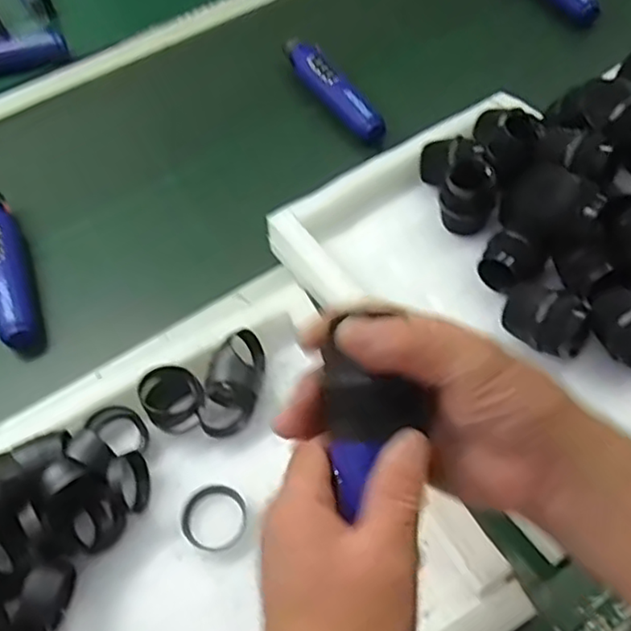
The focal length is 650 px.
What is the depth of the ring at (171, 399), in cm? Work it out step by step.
Opposite edges: (171, 365), (171, 433)
Real size ≈ 5.2 cm
Size in the image = 433 - 365 = 68 px
Distance from the camera = focal length · real size / size in the image = 650 · 5.2 / 68 = 49.7 cm
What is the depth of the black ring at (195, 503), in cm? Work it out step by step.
Opposite edges: (213, 484), (213, 552)
Real size ≈ 4.7 cm
Size in the image = 552 - 484 = 68 px
Distance from the camera = focal length · real size / size in the image = 650 · 4.7 / 68 = 44.9 cm
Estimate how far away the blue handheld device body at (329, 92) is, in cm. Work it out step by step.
Opposite edges: (286, 41), (380, 141)
Real size ≈ 15.6 cm
Size in the image = √((380 - 286)² + (141 - 41)²) = 137 px
Distance from the camera = focal length · real size / size in the image = 650 · 15.6 / 137 = 74.0 cm
